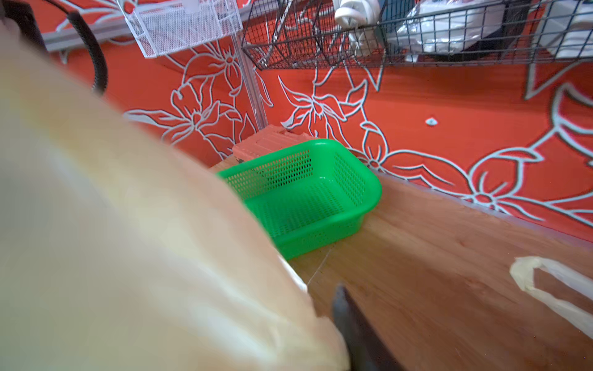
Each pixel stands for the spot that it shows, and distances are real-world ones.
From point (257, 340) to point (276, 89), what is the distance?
0.763 metres

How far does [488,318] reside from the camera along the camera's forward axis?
270mm

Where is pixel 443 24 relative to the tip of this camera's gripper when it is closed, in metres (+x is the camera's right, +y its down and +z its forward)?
(0.156, -0.199, 0.115)

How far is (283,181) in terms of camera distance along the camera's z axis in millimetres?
556

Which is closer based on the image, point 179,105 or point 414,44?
point 414,44

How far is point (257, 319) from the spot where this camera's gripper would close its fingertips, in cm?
2.8

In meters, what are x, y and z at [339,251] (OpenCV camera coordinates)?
(0.093, 0.123, 0.390)

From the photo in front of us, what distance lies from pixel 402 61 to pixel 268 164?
1.126ft

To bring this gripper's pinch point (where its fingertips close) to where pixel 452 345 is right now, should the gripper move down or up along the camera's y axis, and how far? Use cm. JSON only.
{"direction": "down", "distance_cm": 14.0}

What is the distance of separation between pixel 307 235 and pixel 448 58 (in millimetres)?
284

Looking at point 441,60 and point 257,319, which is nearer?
point 257,319

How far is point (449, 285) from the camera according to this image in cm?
30.9

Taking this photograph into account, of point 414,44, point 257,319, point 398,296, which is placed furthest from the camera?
point 398,296

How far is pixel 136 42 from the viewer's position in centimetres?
57.1

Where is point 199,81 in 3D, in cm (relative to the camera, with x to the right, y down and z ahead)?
(-31.0, -31.6, 70.5)

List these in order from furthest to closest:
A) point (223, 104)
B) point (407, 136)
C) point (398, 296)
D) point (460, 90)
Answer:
point (223, 104)
point (407, 136)
point (460, 90)
point (398, 296)

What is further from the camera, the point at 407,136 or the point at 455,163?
the point at 407,136

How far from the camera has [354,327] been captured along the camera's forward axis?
0.069m

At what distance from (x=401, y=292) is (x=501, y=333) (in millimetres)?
111

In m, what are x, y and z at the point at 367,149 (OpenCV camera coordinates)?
(0.210, -0.080, 0.567)

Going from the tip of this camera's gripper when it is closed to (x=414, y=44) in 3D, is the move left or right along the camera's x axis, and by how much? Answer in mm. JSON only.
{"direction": "right", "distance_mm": 145}

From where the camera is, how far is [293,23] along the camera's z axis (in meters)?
0.535

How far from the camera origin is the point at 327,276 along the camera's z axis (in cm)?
35.9

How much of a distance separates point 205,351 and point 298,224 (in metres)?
0.395

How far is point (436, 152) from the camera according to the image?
1.440ft

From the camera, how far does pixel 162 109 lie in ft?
2.170

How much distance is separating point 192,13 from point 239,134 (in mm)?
411
